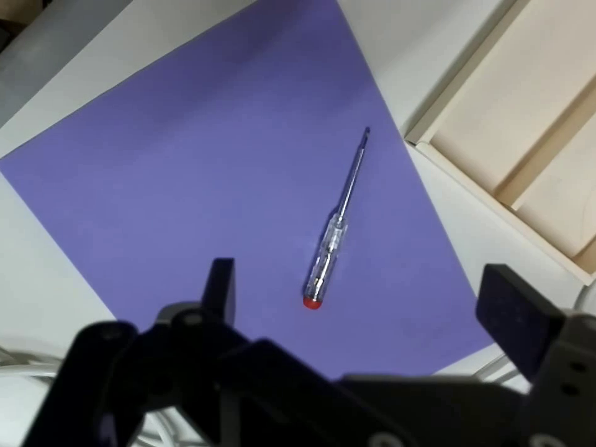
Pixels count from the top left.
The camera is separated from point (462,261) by 37.0 cm.
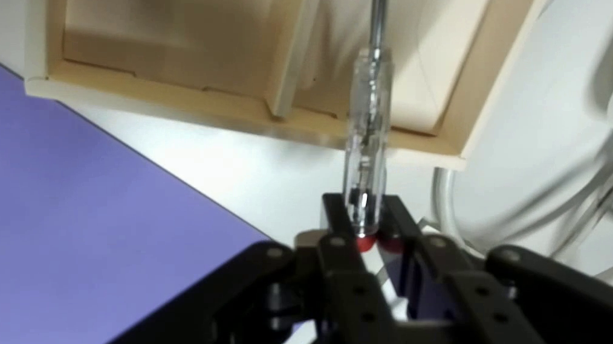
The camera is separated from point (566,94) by 24.0 cm.
